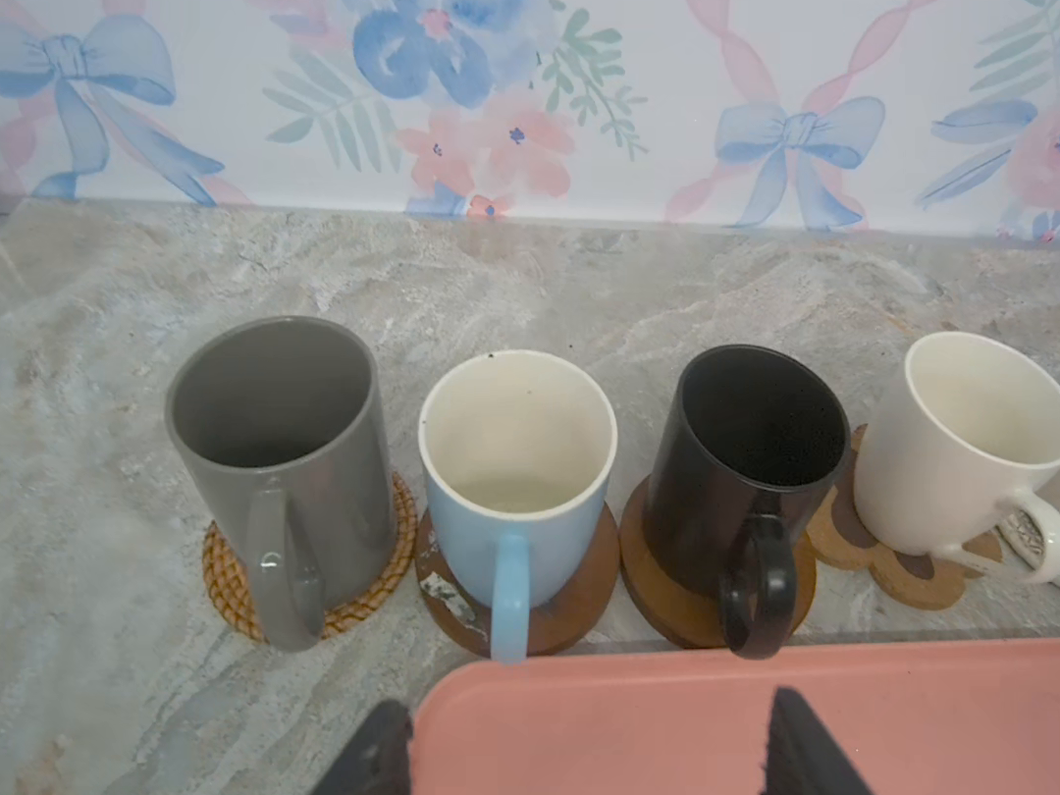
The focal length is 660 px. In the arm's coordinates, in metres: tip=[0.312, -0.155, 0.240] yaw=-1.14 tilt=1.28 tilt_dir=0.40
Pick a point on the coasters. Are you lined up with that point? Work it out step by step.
Coasters: pixel (378, 576)
Spot straight below the gripper: below the picture
Offset right in the picture ≈ -0.078 m
Offset up in the picture ≈ 0.139 m
Picture right, in the arm's axes = (cos(yaw), sin(yaw)) = (cos(-1.14), sin(-1.14)) = (0.418, -0.909)
Picture up, in the arm's axes = (-sin(yaw), cos(yaw)) = (0.909, 0.418)
Move = offset right * picture right + offset up * picture up = -0.078 * (0.418, -0.909) + 0.139 * (0.909, 0.418) = (0.094, 0.129) m
Goal = tip + move = (0.312, -0.155) + (0.094, 0.129) = (0.406, -0.026) m
Distance to move = sqrt(0.094^2 + 0.129^2) = 0.160 m
Lined up (within 0.02 m)? 0.160 >= 0.02, so no
